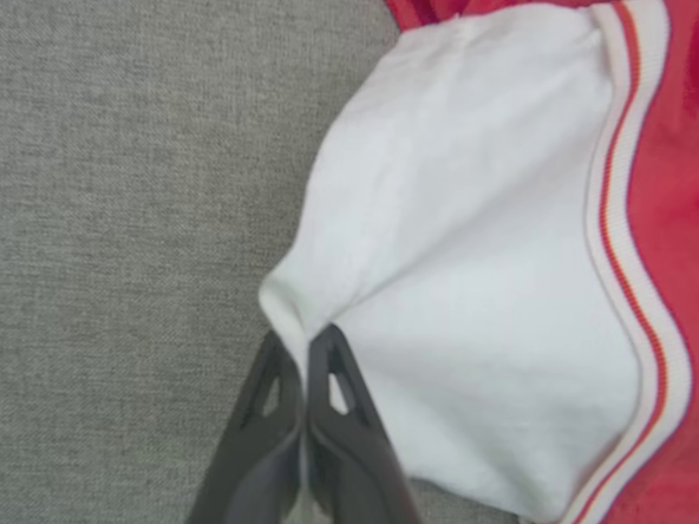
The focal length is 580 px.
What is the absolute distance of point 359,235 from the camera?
0.369 feet

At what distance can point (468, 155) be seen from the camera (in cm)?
13.2

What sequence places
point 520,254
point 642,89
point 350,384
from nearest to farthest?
1. point 350,384
2. point 520,254
3. point 642,89

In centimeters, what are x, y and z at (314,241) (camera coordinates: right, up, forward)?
(-0.7, 0.4, 10.7)

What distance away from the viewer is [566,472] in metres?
0.156

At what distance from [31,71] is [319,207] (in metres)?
0.097

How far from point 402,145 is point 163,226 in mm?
69

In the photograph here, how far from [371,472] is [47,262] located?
0.366ft

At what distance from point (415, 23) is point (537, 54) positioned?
0.154ft

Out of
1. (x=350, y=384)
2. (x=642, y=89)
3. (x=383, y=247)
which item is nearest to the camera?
(x=350, y=384)

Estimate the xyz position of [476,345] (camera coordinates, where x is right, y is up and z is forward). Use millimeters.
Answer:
(27, -18, 129)

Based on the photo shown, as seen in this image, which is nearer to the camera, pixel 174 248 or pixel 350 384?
pixel 350 384

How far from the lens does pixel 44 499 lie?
0.138 m

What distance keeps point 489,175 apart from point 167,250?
0.275 ft

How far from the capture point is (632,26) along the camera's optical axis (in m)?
0.158

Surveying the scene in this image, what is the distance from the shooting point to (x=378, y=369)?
122mm

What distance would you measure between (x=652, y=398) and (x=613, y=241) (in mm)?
40

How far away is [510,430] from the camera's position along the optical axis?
0.145 metres

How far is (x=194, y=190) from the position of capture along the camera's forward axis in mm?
156

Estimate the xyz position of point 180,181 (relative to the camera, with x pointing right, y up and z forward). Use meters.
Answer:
(-0.047, 0.022, 0.156)

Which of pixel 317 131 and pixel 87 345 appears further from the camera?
pixel 317 131

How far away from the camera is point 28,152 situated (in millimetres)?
145
